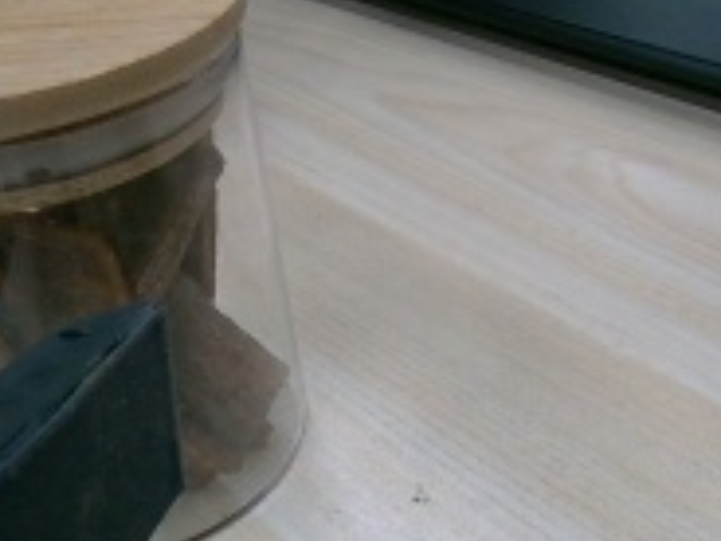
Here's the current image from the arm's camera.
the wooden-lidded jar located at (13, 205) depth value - 10.9 centimetres
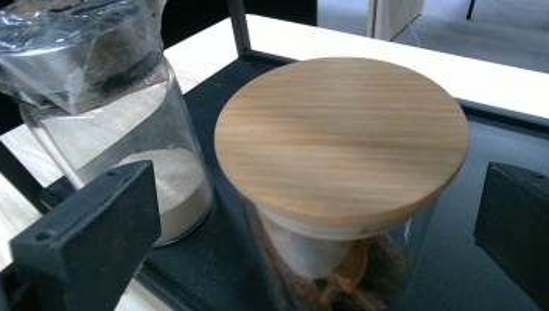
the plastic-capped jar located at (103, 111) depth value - 11.7 centimetres
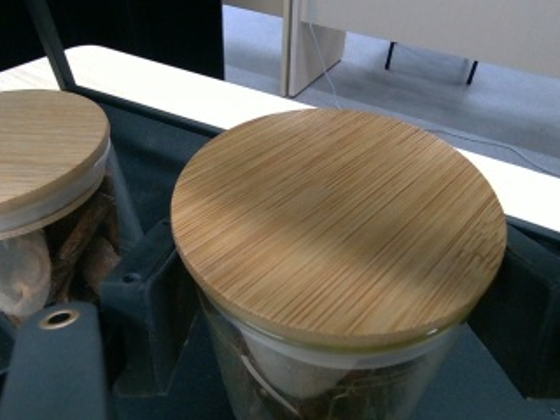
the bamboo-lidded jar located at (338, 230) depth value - 6.4 centimetres
